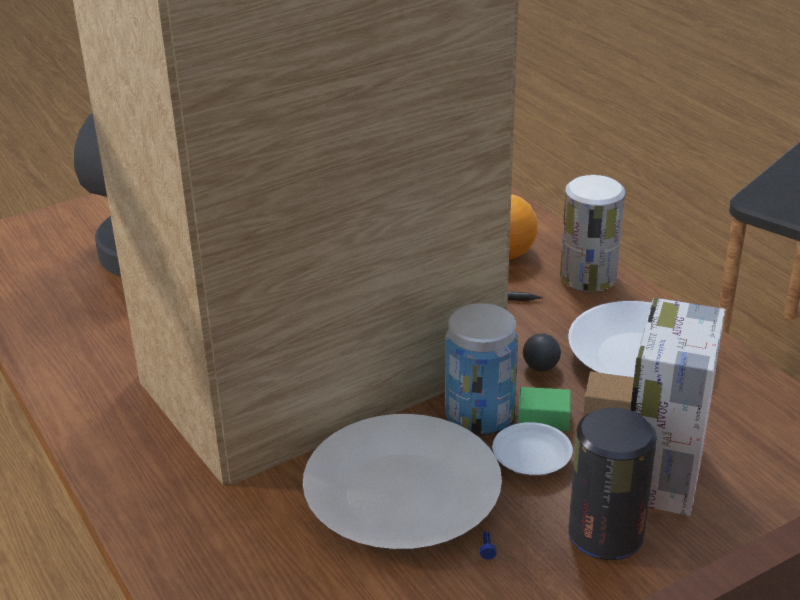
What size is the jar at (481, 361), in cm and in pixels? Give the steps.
Physical size ≈ 12.8 cm
Edges: (481, 303), (481, 434)
Apparent size = 434 − 303 = 131 px
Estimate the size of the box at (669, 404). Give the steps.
Physical size ≈ 18.7 cm
Edges: (653, 507), (685, 303)
Apparent size = √((685 − 653)² + (507 − 303)²) = 206 px
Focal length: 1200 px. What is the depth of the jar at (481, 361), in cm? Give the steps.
Distance = focal length × physical size ÷ apparent size = 1200 × 12.8 ÷ 131 = 117.3 cm
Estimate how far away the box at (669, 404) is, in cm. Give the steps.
Distance = focal length × physical size ÷ apparent size = 1200 × 18.7 ÷ 206 = 108.9 cm
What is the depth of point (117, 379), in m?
1.27
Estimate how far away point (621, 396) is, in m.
1.17
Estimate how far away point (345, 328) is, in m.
1.12
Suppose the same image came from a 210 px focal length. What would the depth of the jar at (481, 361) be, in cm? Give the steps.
Distance = focal length × physical size ÷ apparent size = 210 × 12.8 ÷ 131 = 20.5 cm
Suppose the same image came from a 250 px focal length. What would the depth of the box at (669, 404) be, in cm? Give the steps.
Distance = focal length × physical size ÷ apparent size = 250 × 18.7 ÷ 206 = 22.7 cm
